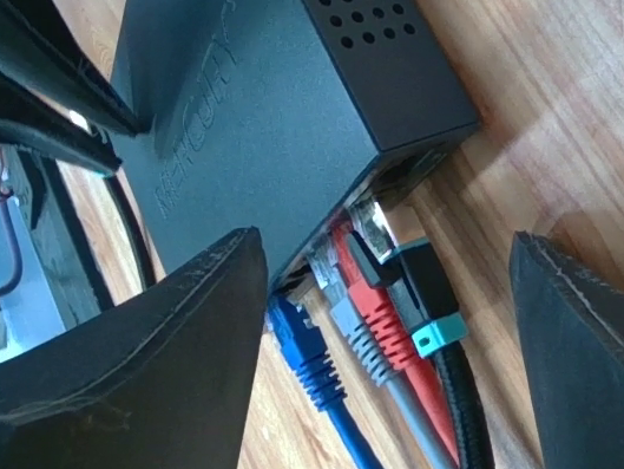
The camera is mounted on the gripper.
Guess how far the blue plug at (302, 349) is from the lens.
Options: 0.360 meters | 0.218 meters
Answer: 0.218 meters
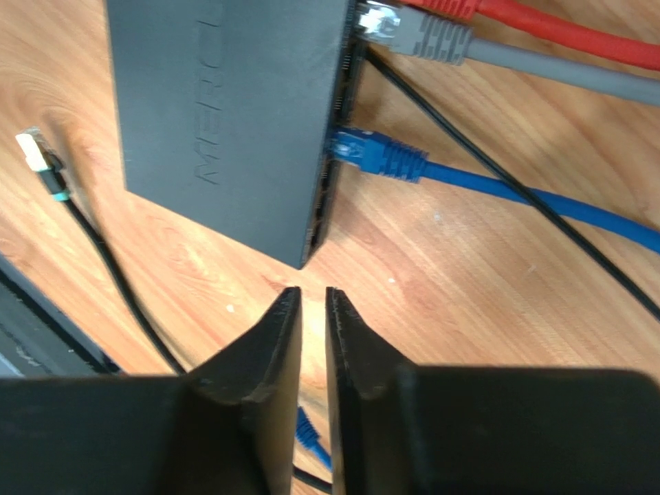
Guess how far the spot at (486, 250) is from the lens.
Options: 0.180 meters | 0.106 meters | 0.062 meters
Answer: 0.180 meters
